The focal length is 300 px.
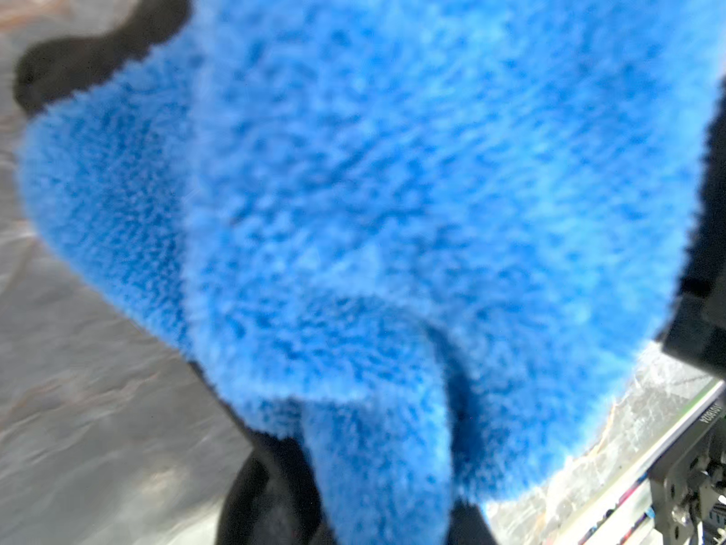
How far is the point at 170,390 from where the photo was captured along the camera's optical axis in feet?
0.332

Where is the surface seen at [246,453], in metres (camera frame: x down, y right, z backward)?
(0.058, -0.040, -0.110)

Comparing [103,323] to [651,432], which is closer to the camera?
[103,323]

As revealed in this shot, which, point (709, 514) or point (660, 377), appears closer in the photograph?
point (660, 377)

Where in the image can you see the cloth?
(378, 212)

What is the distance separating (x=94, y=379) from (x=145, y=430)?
0.020m

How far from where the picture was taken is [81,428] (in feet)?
0.310

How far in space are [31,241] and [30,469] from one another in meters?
0.058

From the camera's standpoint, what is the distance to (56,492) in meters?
0.093

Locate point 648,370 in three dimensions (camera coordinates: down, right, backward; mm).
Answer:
(67, 208, -204)

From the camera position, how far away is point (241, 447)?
10.9 centimetres

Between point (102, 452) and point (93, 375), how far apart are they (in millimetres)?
22

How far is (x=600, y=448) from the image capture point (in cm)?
18.9

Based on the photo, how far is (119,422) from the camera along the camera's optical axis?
97mm

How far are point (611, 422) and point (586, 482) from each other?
4.0 centimetres

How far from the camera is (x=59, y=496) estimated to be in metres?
0.094

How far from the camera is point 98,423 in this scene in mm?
96

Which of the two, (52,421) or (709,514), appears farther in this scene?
(709,514)
